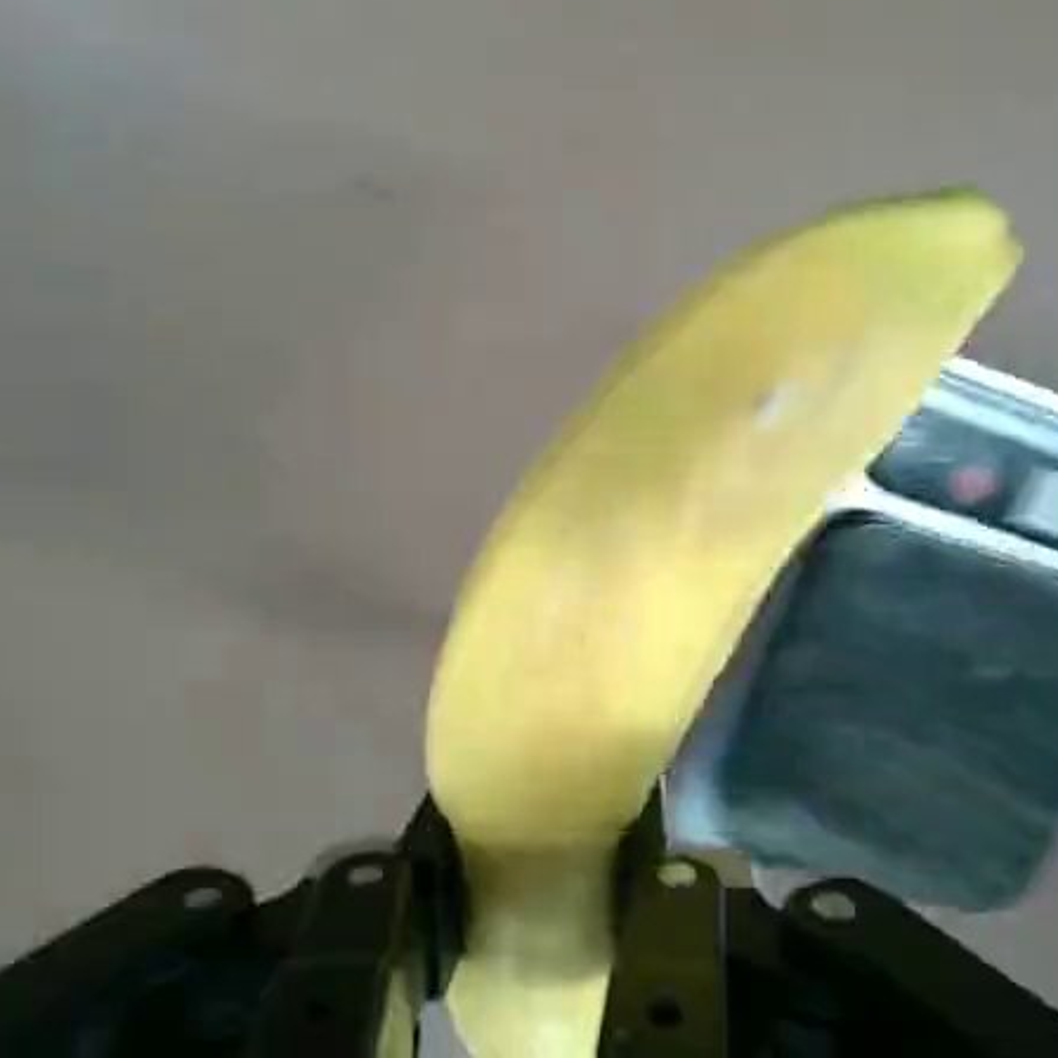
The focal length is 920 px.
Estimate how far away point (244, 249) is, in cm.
29.1
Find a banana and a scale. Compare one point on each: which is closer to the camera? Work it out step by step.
Banana: pixel (629, 560), depth ≈ 11.0 cm
Scale: pixel (922, 693), depth ≈ 34.0 cm
Compare the depths: 11.0 < 34.0
Closer to the camera: banana
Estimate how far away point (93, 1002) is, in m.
0.087
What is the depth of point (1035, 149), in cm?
30.9
